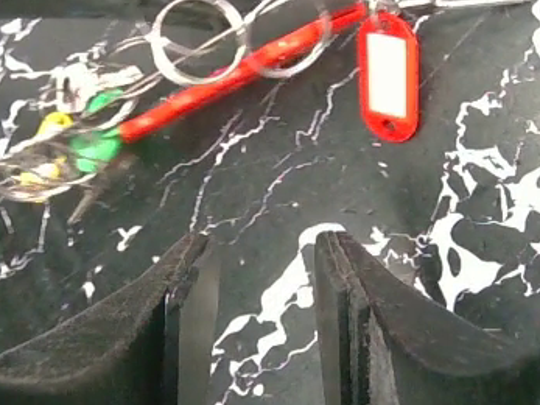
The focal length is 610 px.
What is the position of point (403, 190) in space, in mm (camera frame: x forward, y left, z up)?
(222, -49, 4)

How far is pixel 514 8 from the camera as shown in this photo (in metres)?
0.204

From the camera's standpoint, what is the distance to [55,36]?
0.309 metres

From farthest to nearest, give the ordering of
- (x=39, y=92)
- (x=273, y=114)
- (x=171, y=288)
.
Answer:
1. (x=39, y=92)
2. (x=273, y=114)
3. (x=171, y=288)

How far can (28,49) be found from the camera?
1.041 ft

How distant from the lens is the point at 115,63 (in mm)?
288

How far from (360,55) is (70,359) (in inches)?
6.73

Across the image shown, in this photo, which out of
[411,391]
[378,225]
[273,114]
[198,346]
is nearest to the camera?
[411,391]

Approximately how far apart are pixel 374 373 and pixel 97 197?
22.2 cm

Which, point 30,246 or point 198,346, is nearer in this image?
point 198,346

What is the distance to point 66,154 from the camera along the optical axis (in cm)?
29.5

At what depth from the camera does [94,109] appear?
290mm

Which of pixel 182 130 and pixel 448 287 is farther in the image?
pixel 182 130

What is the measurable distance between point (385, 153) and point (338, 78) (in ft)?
0.115

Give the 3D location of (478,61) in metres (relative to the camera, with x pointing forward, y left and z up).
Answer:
(0.210, -0.073, 0.049)

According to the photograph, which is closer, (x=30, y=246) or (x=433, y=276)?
(x=433, y=276)

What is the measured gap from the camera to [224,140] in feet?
0.849

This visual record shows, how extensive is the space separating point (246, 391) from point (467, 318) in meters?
0.095

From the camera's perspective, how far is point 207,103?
0.263 metres

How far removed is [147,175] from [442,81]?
0.137 meters

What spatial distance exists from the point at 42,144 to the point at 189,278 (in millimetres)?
209

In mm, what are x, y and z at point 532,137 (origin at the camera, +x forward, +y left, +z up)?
(201, -88, 22)

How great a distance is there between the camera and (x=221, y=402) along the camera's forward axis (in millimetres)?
258
